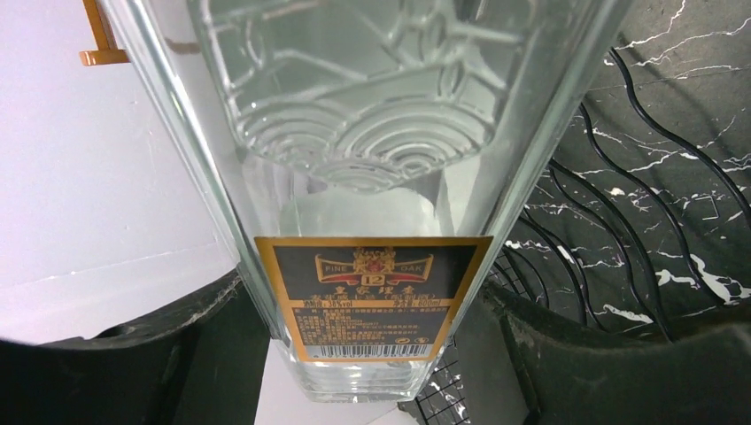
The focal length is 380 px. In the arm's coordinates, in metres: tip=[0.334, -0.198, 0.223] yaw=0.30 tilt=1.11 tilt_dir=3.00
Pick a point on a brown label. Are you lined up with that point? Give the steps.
Brown label: pixel (371, 291)
Spot straight below the gripper: (653, 171)
Gap right in the image: about 0.050 m, ignoring height (the point only appears left of the landing spot because of the viewpoint)
Gap up in the image: about 0.031 m, ignoring height (the point only appears below the landing spot because of the viewpoint)
Image right, in the arm's axes = (cos(yaw), sin(yaw)) = (cos(0.30), sin(0.30)) = (0.955, 0.296)
Image up, in the arm's axes = (-sin(yaw), cos(yaw)) = (-0.296, 0.955)
Move = gap right * image right + gap up * image up = 0.050 * (0.955, 0.296) + 0.031 * (-0.296, 0.955) = (0.039, 0.044) m
New position = tip + move = (0.334, -0.198) + (0.039, 0.044) = (0.373, -0.154) m
Distance to move = sqrt(0.039^2 + 0.044^2) = 0.059 m
Lined up (within 0.02 m)? 0.059 >= 0.02, so no
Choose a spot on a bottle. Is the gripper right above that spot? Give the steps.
Bottle: pixel (368, 114)
Spot straight below the gripper: (653, 171)
Gap right in the image: about 0.062 m, ignoring height (the point only appears left of the landing spot because of the viewpoint)
Gap up in the image: about 0.073 m
Image right, in the arm's axes = (cos(yaw), sin(yaw)) = (cos(0.30), sin(0.30)) = (0.955, 0.296)
Image up, in the arm's axes = (-sin(yaw), cos(yaw)) = (-0.296, 0.955)
Move = gap right * image right + gap up * image up = 0.062 * (0.955, 0.296) + 0.073 * (-0.296, 0.955) = (0.038, 0.088) m
New position = tip + move = (0.334, -0.198) + (0.038, 0.088) = (0.372, -0.110) m
Distance to move = sqrt(0.038^2 + 0.088^2) = 0.096 m
Lined up (within 0.02 m)? 0.096 >= 0.02, so no
